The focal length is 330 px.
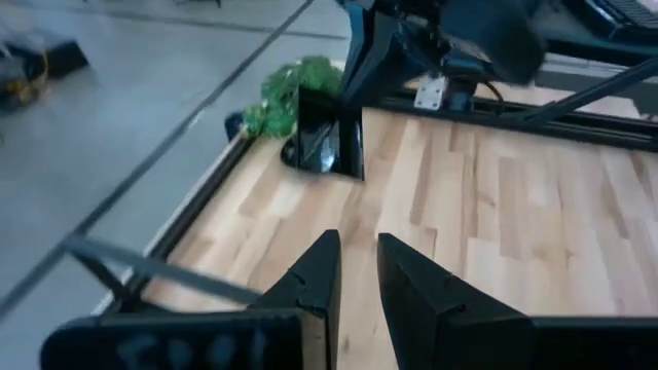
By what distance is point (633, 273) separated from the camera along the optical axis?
0.435 m

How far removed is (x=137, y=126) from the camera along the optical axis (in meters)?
2.140

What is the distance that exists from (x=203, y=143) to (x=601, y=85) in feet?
6.226

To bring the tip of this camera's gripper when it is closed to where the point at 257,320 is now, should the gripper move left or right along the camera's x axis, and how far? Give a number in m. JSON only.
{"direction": "left", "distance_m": 0.018}

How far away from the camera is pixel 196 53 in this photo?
9.171ft

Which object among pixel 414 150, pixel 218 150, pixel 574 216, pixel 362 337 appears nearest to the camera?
pixel 362 337

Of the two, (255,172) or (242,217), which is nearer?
(242,217)

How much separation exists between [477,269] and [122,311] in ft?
1.509

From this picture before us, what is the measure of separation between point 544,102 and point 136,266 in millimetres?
775

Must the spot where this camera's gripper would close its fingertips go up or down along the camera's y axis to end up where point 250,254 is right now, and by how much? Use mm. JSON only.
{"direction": "down", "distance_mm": 76}

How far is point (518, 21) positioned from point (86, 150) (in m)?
2.422

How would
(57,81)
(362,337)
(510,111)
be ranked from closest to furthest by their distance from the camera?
(362,337) → (510,111) → (57,81)

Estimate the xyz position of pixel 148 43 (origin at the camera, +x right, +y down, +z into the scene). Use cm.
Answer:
(-164.5, -129.7, 295.9)

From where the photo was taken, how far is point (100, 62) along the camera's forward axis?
2.746 metres

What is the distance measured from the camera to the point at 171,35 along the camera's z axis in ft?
10.005

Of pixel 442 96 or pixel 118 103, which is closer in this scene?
pixel 442 96

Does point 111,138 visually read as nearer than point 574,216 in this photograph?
No

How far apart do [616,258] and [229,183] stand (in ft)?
1.926

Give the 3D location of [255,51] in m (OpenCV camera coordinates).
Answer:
(-0.641, -1.145, 2.787)

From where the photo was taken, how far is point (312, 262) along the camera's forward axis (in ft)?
0.263

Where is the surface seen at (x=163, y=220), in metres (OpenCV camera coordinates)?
(-0.813, 0.157, 1.604)

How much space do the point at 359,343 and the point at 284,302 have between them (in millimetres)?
367

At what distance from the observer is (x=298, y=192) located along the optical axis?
0.554 meters

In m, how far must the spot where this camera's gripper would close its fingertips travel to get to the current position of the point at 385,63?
0.167

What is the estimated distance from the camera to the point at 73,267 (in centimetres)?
144.7

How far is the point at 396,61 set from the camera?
0.237 meters

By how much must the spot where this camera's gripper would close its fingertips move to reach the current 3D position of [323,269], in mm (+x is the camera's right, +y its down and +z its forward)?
(-12, 0, -33)
